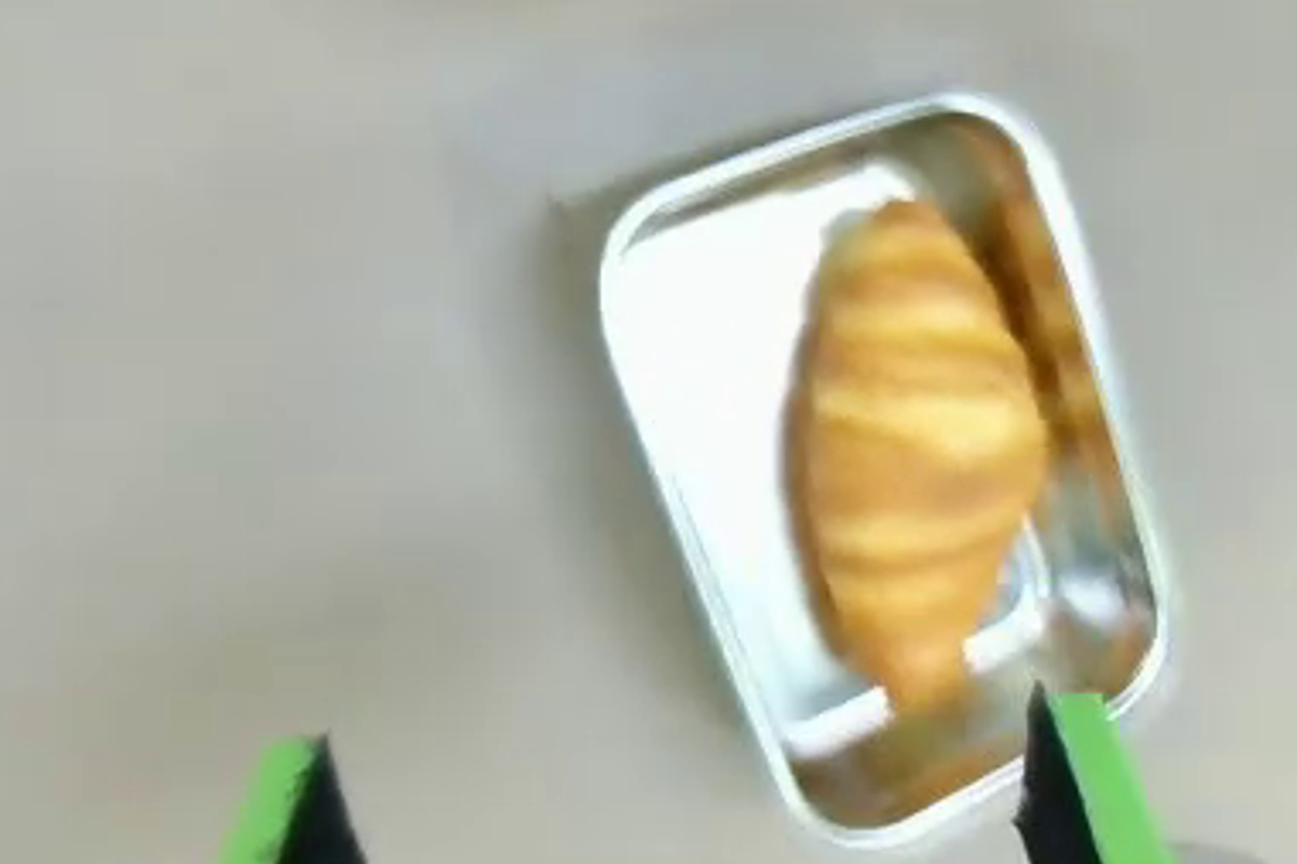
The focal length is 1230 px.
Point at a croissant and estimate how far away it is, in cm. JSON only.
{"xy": [916, 418], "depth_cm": 32.3}
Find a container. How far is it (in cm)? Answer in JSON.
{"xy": [711, 261], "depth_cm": 34.6}
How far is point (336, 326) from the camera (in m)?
0.320
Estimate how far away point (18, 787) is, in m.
0.305
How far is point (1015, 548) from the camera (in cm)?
38.1
